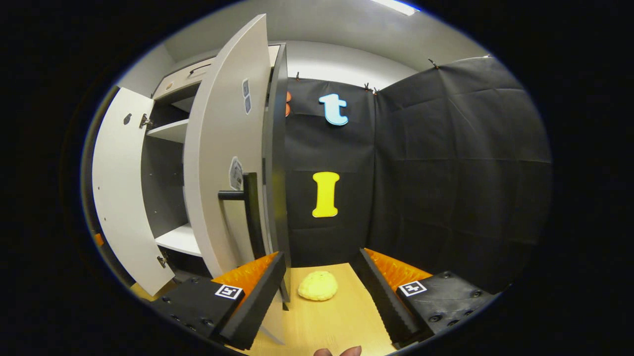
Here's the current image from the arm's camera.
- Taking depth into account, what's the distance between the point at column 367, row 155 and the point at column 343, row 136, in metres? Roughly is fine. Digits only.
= 0.23
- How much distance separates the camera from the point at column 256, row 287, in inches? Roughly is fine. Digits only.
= 3
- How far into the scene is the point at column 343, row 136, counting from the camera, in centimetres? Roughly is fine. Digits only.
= 103
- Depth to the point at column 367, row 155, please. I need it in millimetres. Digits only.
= 1057
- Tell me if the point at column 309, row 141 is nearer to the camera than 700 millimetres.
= No
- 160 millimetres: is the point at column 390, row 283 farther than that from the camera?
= No
